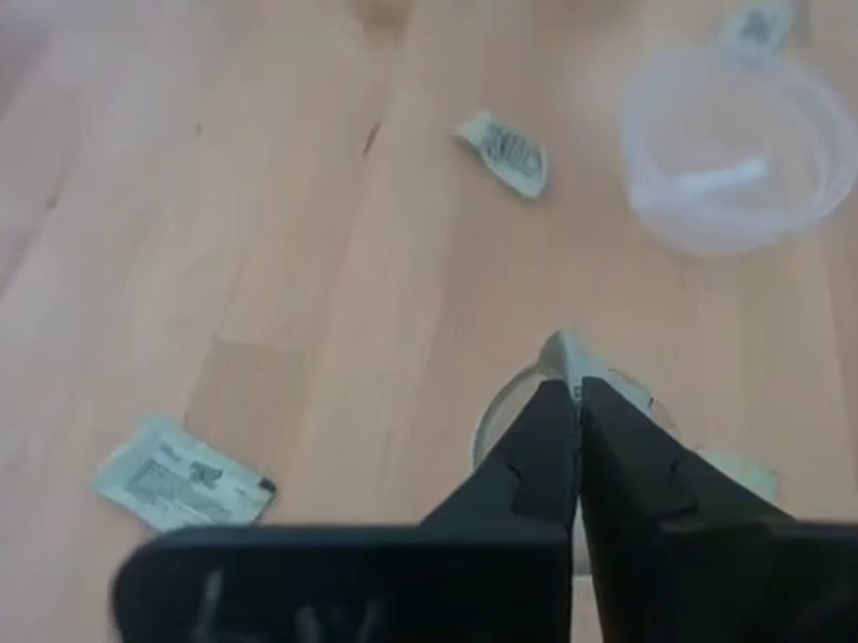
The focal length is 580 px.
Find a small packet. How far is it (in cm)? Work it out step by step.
Pixel: (513, 158)
Endpoints: (465, 123), (546, 182)
Size in the image = sqrt((546 - 465)^2 + (182 - 123)^2) = 100 px
True size: about 5.5 cm
Distance = focal length * true size / size in the image = 580 * 5.5 / 100 = 31.9 cm
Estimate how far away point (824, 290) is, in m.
0.285
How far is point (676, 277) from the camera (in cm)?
28.1
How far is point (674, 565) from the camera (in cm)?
5.4
